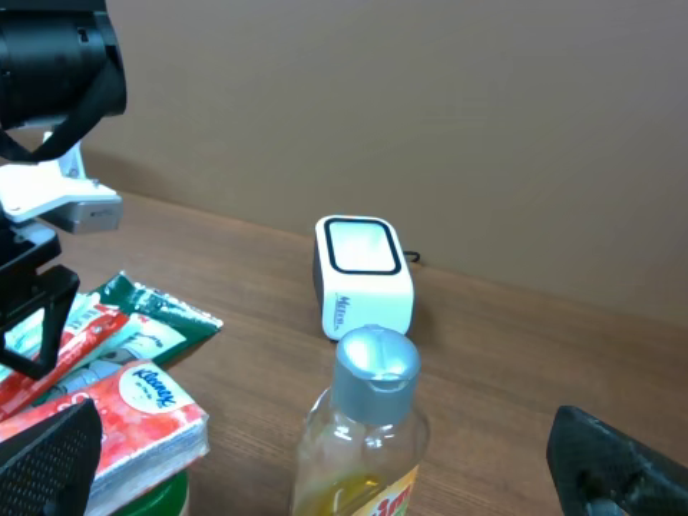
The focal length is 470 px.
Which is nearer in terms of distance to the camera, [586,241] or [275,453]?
[275,453]

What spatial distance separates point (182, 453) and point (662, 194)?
555 mm

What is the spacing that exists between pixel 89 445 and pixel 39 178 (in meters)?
0.238

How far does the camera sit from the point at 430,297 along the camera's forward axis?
1.835 ft

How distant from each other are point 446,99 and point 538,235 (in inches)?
7.94

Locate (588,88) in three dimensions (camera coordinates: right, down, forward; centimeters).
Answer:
(26.3, -18.3, 50.8)

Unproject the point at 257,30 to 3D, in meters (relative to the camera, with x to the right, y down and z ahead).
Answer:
(-0.114, -0.297, 0.601)

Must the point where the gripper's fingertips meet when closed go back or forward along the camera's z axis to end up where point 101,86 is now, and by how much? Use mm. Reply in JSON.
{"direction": "forward", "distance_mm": 114}

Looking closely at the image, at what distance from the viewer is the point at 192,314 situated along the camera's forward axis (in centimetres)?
45.5

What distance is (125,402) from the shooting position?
7.87 inches

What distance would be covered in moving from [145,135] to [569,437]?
0.760m

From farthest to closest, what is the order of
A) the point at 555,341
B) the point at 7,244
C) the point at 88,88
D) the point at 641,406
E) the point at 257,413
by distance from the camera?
the point at 555,341 > the point at 641,406 > the point at 257,413 > the point at 7,244 > the point at 88,88

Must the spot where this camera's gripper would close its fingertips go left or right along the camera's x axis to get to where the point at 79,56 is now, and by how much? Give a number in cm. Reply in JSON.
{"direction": "left", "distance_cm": 11.4}

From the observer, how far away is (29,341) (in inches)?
12.68

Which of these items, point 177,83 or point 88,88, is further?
point 177,83

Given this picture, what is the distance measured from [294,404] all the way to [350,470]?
0.200 m

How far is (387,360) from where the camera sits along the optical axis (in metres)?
0.169

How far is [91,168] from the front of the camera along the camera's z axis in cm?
78.3

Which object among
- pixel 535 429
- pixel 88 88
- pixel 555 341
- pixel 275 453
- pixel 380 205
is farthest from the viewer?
pixel 380 205

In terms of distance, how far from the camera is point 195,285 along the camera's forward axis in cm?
51.7

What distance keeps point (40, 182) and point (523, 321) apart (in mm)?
484

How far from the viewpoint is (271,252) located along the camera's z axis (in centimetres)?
62.0

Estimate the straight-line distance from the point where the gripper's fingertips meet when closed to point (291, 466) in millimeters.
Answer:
246

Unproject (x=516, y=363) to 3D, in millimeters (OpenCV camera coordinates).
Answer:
(168, 103, 458)

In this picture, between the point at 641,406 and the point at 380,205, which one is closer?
the point at 641,406

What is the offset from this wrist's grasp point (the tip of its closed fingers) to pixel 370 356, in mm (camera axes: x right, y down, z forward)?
(14, 1, 75)

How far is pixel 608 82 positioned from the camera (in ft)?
1.641
